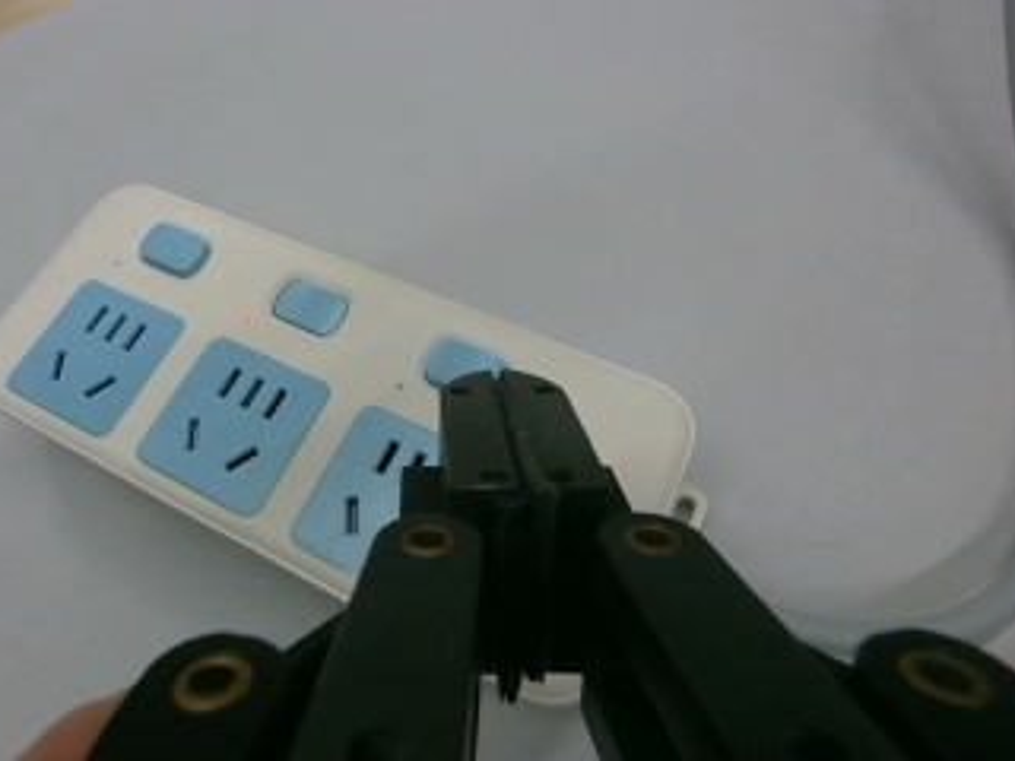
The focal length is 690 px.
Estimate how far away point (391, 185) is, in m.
0.22
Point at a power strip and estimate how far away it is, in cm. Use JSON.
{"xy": [223, 359], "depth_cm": 16.2}
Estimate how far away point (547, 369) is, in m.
0.15
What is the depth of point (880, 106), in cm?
21.5
